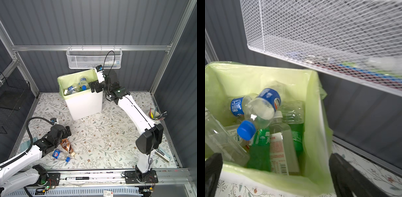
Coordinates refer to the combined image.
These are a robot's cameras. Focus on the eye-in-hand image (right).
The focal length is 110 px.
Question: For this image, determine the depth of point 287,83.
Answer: Somewhere near 0.294 meters.

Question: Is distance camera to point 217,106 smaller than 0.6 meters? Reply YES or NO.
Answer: YES

